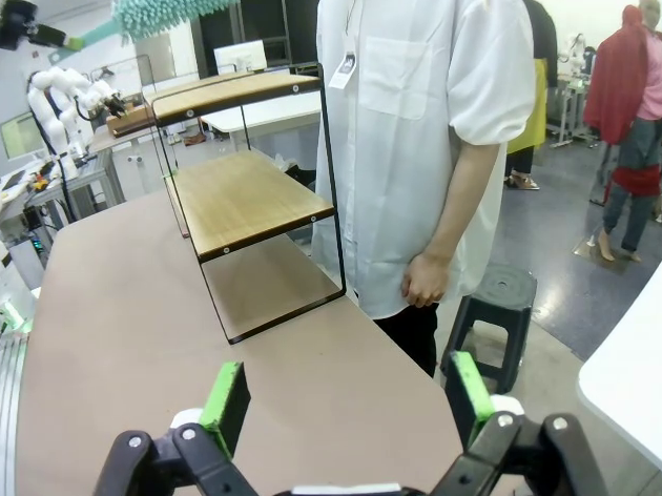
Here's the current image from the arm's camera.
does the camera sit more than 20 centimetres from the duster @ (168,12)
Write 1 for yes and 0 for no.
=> 1
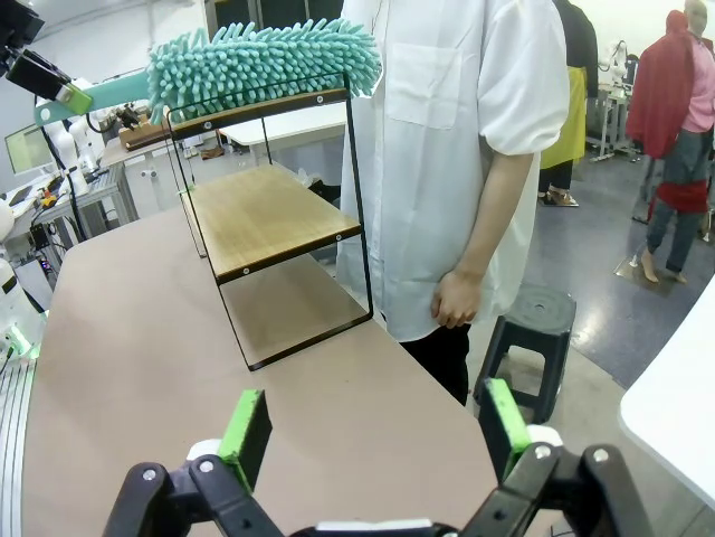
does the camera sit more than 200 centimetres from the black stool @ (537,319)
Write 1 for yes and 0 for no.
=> 0
